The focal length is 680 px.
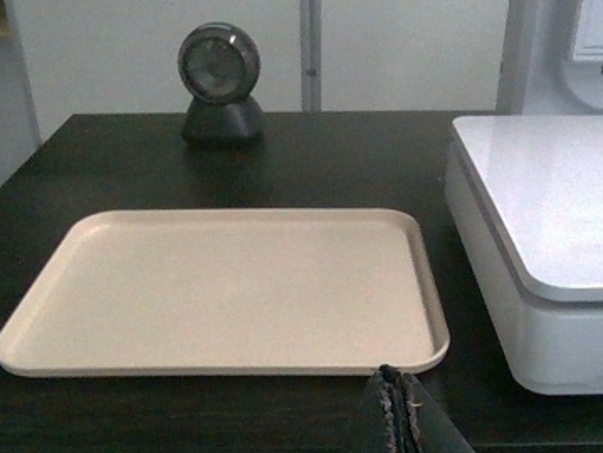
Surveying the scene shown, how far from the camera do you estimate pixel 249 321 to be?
1.607 feet

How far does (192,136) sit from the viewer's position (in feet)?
2.601

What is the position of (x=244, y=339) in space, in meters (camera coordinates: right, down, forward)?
(-0.039, 0.079, 0.469)

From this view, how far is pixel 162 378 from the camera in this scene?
0.442 meters

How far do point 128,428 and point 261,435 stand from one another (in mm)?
80

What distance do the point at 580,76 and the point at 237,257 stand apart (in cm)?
36.7

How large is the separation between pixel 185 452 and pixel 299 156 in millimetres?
435

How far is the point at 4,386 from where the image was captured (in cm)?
43.9

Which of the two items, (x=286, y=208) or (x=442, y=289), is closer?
(x=442, y=289)

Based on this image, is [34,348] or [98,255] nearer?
[34,348]

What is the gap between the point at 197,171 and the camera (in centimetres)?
73.1

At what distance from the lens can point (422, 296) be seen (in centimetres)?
50.6

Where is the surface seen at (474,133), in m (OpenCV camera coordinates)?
(0.145, -0.078, 0.567)

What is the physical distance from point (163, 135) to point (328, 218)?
30.0cm

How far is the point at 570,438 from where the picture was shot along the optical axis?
1.227 ft

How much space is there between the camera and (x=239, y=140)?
792 mm

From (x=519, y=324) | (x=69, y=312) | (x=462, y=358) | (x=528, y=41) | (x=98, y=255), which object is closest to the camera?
(x=519, y=324)

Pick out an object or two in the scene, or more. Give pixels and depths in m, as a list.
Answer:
- beige tray [222,289]: 0.529 m
